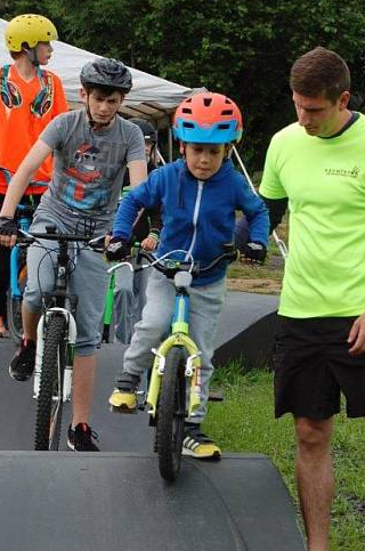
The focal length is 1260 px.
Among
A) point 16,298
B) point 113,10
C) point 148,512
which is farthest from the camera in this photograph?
point 113,10

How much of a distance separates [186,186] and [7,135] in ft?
9.30

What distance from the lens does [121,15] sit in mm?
29832

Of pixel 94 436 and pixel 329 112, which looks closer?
pixel 329 112

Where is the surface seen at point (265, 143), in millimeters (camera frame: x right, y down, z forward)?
(2147, -3436, 32639)

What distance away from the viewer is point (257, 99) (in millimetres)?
31814

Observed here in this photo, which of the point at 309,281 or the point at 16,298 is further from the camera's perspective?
the point at 16,298

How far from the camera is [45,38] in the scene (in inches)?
289

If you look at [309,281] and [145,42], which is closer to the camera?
[309,281]

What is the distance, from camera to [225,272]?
5250 mm

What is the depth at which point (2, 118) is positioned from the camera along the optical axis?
25.1 feet

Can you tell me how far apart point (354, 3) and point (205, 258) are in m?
28.1

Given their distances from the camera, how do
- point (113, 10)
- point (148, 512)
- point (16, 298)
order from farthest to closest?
point (113, 10) → point (16, 298) → point (148, 512)

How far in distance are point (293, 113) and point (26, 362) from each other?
26.6 m

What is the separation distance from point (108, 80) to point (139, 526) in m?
2.23

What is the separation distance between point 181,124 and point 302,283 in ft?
2.79

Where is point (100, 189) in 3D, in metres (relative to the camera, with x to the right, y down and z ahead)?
(-0.38, -0.40, 5.89)

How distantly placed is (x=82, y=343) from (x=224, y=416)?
215 centimetres

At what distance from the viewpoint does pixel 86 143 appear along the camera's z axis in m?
5.79

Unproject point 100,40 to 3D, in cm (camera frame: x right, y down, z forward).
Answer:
(-200, -575, 3075)

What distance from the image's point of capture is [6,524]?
4.02 meters

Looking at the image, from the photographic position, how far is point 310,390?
4559 millimetres

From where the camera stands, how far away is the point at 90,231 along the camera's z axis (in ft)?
19.4
